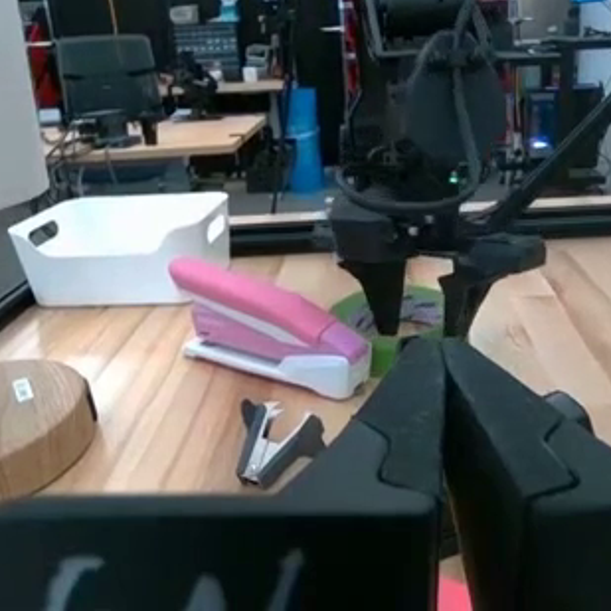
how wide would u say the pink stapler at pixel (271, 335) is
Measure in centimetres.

It measures about 6.6 centimetres.

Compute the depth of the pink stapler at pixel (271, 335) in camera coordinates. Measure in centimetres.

About 47.3 centimetres.

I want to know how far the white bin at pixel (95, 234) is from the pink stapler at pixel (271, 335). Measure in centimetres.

Around 35.4 centimetres.

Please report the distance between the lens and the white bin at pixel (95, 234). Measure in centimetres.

Around 71.8 centimetres.

